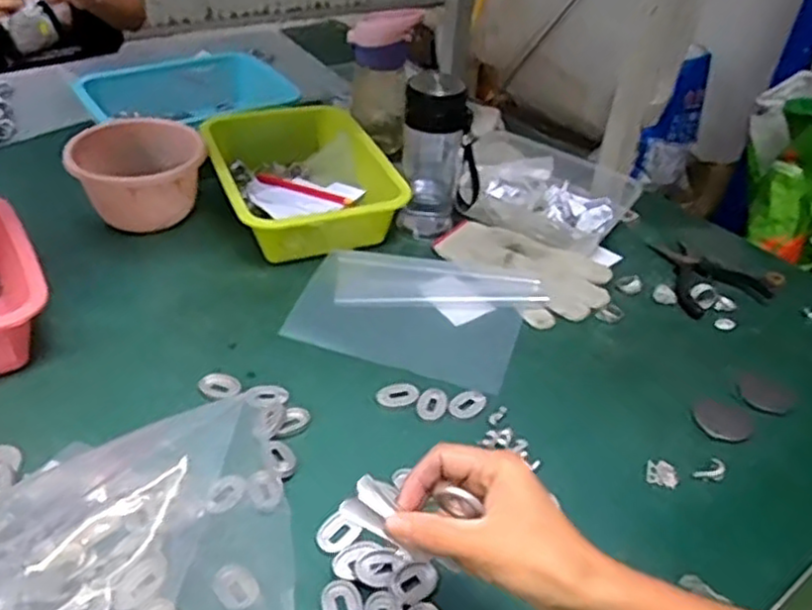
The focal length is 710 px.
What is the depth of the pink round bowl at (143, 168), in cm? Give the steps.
Edges: (61, 155), (207, 155)
Real size: about 16.9 cm
Size in the image = 207 - 61 = 146 px
Distance = focal length * real size / size in the image = 710 * 16.9 / 146 = 82.2 cm
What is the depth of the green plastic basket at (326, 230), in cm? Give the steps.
Edges: (219, 184), (408, 185)
Real size: about 22.9 cm
Size in the image = sqrt((408 - 219)^2 + (185 - 184)^2) = 189 px
Distance = focal length * real size / size in the image = 710 * 22.9 / 189 = 86.0 cm
